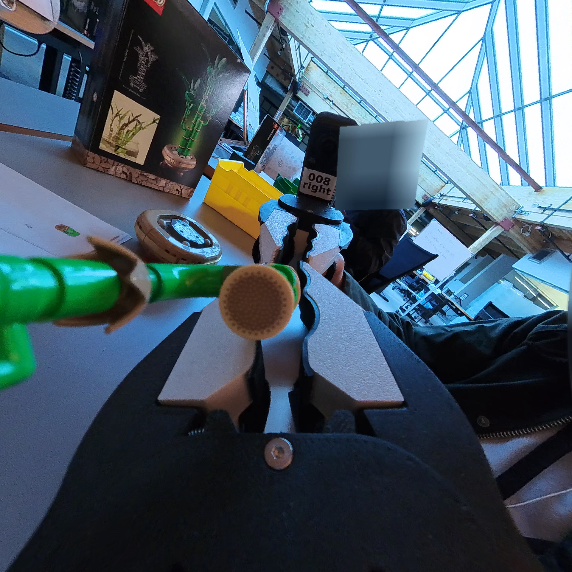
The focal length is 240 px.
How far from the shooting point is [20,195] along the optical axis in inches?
9.91

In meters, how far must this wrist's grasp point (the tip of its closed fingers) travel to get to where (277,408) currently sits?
0.17

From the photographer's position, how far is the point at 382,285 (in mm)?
1240

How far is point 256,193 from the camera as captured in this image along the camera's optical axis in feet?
1.77

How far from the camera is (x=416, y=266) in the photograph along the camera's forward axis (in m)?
1.20

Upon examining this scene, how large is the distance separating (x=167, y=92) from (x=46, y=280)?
46.2 cm

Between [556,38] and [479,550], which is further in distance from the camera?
[556,38]

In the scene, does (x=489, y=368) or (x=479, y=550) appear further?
(x=489, y=368)

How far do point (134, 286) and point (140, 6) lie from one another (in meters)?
0.44

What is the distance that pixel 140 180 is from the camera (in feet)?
1.41

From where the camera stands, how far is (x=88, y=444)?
0.182 feet

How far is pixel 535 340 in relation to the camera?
0.996 ft

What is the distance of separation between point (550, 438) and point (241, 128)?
399.7 cm

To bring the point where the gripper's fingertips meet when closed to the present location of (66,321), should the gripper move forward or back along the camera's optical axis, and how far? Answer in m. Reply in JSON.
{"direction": "back", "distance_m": 0.094}

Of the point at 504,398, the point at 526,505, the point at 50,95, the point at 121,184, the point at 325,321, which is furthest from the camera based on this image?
the point at 50,95

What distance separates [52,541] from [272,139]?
141.8 centimetres

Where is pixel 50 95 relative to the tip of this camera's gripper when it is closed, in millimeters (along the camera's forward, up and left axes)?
(332, 371, 475)

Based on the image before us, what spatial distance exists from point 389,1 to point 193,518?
796.2cm

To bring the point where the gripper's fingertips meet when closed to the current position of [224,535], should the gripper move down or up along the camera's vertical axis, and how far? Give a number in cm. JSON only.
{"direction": "down", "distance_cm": 5.6}

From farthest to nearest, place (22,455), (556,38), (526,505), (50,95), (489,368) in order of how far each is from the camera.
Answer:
(556,38), (50,95), (489,368), (526,505), (22,455)

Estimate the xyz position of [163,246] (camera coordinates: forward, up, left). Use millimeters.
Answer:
(259, 43, 132)

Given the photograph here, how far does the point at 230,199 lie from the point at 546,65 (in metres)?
6.95

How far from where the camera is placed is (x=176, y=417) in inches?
2.38

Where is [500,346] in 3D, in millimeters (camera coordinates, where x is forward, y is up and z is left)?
(336, -85, -301)

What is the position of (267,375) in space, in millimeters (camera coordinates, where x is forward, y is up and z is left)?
(279, -104, 21)

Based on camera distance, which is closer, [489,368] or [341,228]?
[341,228]

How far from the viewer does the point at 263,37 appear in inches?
192.06
